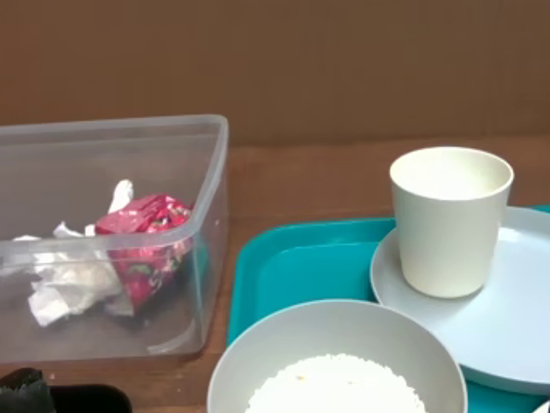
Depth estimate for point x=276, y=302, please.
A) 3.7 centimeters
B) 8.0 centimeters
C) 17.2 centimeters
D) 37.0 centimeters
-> D
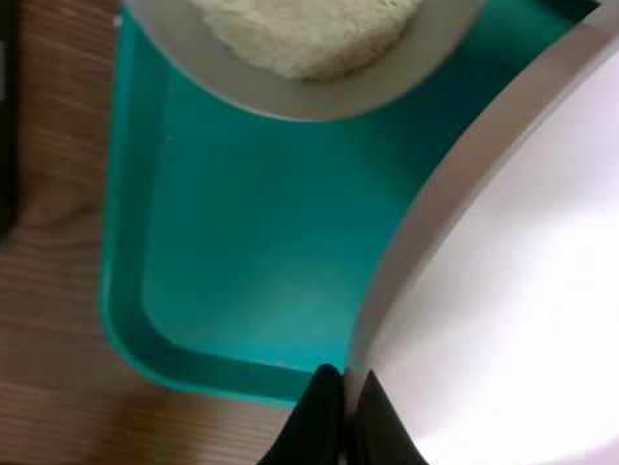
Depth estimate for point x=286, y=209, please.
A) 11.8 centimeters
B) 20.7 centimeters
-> B
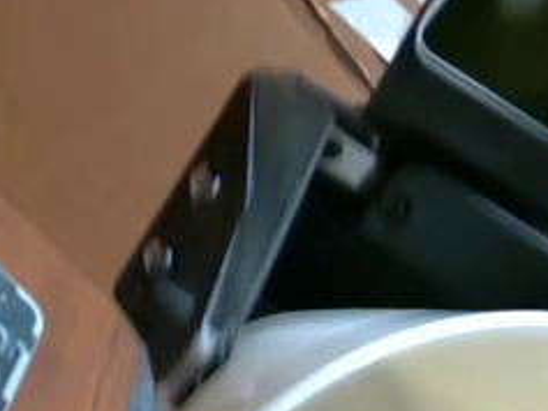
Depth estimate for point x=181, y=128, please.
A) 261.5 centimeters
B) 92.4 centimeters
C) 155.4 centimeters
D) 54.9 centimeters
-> B
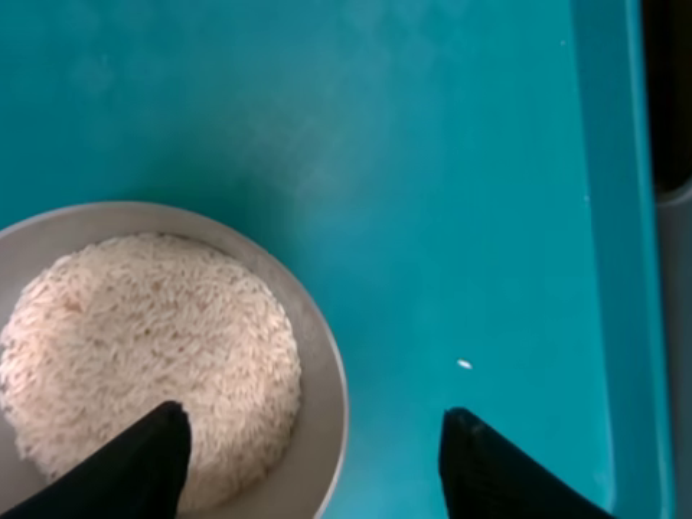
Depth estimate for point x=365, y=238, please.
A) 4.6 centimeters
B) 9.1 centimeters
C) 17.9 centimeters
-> C
